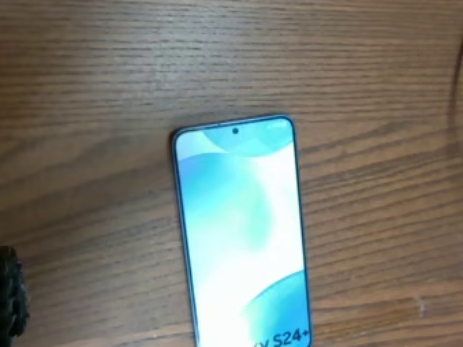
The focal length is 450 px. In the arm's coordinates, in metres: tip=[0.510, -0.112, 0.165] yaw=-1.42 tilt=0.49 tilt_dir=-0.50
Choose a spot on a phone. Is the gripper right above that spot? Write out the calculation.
Phone: pixel (234, 156)
Spot straight below the gripper: (146, 152)
Gap right in the picture ≈ 0.050 m
Gap up in the picture ≈ -0.004 m
Picture right, in the arm's axes = (cos(yaw), sin(yaw)) = (cos(-1.42), sin(-1.42)) = (0.150, -0.989)
Picture up, in the arm's axes = (-sin(yaw), cos(yaw)) = (0.989, 0.150)
Move = gap right × picture right + gap up × picture up = 0.050 × (0.150, -0.989) + (-0.004) × (0.989, 0.150) = (0.004, -0.050) m
Target = tip + move = (0.510, -0.112) + (0.004, -0.050) = (0.514, -0.162) m
Distance to move = √(0.004² + (-0.050)²) = 0.050 m
Lined up (within 0.02 m)? 0.050 ≥ 0.02, so no
